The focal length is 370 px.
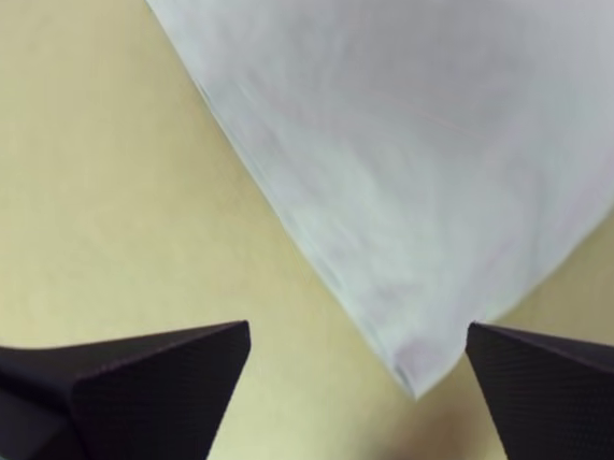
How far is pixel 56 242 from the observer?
0.22 meters

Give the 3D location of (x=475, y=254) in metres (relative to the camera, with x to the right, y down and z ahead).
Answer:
(0.107, 0.015, 0.221)

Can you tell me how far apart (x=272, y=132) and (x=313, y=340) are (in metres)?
0.13

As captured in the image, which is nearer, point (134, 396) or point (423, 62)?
point (134, 396)

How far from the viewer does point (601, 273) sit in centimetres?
22.2

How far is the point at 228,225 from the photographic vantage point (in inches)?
8.63

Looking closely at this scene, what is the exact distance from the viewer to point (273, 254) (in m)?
0.22

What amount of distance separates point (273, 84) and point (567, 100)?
8.83 inches

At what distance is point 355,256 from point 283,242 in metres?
0.04

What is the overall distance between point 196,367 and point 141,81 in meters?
0.21

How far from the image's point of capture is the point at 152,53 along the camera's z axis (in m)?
0.22

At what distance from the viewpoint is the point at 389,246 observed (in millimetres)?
220

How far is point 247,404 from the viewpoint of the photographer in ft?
0.70

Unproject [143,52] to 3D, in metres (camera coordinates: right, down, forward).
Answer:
(-0.119, -0.124, 0.223)

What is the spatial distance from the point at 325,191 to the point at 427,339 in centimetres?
11.1

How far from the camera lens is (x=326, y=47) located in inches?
8.86

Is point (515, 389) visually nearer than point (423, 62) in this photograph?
Yes

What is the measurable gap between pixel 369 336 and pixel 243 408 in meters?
0.09

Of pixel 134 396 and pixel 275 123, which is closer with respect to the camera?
pixel 134 396

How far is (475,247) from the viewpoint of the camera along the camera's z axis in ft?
0.72

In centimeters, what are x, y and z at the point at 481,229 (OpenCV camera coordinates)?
(11.1, -0.1, 22.1)
